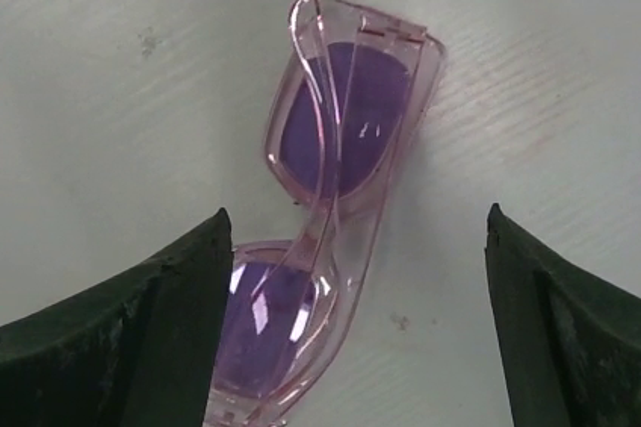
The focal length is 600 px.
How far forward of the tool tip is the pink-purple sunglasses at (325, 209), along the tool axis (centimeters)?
About 3.0 cm.
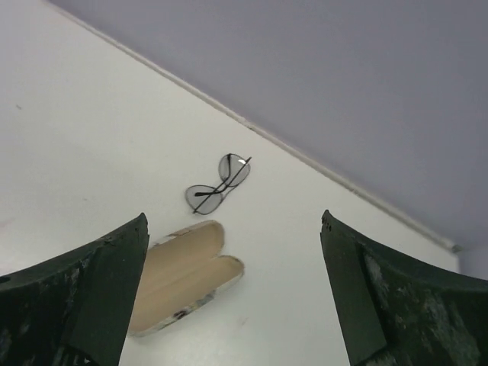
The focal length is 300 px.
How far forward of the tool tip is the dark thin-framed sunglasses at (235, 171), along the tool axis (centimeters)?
About 26.1 cm.
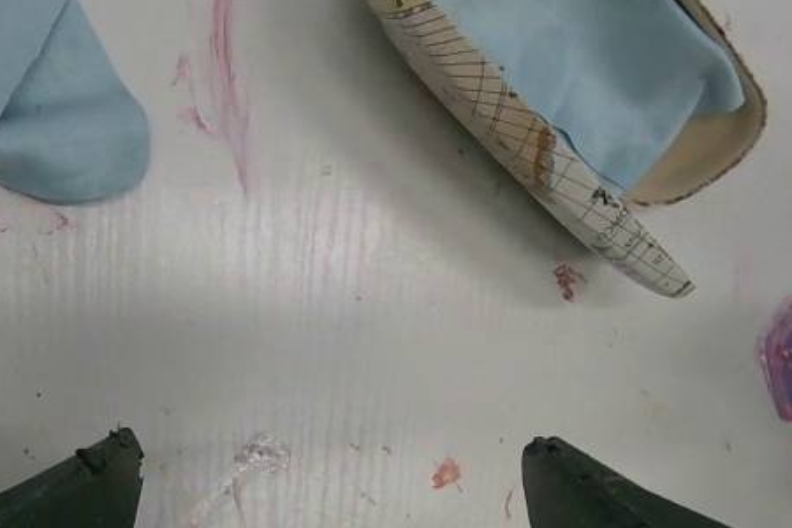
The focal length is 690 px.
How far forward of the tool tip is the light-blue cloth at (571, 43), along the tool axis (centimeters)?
About 16.4 cm.
